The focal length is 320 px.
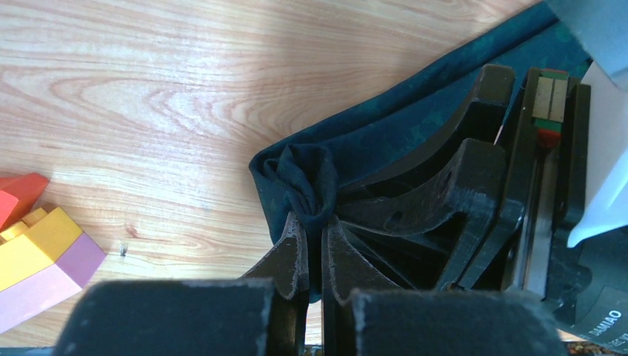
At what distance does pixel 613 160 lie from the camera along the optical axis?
0.068 meters

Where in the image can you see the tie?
(415, 111)

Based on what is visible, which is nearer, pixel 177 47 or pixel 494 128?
pixel 494 128

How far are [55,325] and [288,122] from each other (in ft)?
0.640

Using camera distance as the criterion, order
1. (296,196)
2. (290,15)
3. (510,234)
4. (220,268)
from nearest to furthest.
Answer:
1. (510,234)
2. (296,196)
3. (290,15)
4. (220,268)

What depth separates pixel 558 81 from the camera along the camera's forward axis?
0.315ft

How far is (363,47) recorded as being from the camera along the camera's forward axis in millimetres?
181

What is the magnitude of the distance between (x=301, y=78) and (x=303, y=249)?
0.114 meters

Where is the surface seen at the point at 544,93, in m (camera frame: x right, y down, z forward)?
(0.066, -0.026, 0.093)

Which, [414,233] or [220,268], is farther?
[220,268]

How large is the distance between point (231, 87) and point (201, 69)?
0.67 inches

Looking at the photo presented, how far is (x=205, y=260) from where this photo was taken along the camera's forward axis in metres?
0.207

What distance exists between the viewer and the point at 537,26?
197 mm

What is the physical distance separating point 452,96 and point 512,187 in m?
0.135

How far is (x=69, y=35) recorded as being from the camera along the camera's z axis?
0.150 m

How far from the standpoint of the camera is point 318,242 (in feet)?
0.349

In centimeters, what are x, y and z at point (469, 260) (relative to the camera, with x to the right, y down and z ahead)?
(4.5, 2.4, 9.6)

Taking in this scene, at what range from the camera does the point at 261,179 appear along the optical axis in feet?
0.557
